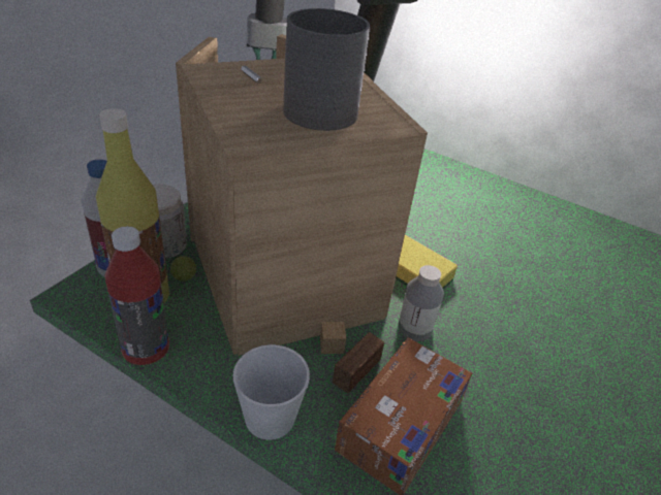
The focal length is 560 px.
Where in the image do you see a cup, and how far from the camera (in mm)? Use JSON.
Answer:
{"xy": [271, 386], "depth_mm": 717}

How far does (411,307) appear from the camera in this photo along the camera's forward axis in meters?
0.796

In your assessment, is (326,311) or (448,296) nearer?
(326,311)

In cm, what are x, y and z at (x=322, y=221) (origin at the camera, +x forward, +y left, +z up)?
(68.3, 1.0, 3.2)

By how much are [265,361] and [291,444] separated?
106 mm

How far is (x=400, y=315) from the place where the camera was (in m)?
0.840

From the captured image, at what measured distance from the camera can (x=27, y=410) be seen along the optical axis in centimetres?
151.0

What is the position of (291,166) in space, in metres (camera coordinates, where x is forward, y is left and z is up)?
(0.615, 0.043, 0.090)

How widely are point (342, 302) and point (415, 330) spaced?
0.118m

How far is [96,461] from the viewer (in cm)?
141.8

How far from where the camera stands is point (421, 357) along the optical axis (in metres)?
0.726

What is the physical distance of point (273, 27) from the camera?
1.264m

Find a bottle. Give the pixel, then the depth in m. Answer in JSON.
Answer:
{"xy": [128, 194], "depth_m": 0.705}

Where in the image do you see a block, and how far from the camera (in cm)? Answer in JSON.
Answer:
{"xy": [333, 337], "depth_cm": 77.8}

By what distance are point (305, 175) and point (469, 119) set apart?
688 mm

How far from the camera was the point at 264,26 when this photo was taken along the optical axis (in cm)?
126.1

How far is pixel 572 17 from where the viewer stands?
99.8cm

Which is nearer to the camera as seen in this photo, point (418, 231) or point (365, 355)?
point (365, 355)

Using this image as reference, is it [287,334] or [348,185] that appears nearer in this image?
[348,185]

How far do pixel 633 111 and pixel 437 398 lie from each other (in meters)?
0.699

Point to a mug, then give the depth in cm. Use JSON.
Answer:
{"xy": [323, 67], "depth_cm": 59.8}
